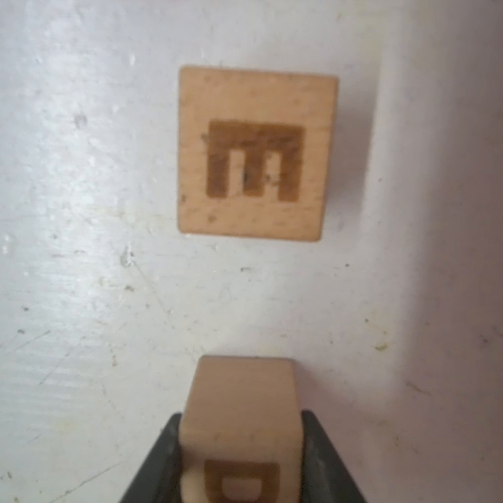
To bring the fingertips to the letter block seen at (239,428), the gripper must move 0.002 meters to the left, 0.016 meters up and 0.011 meters back.
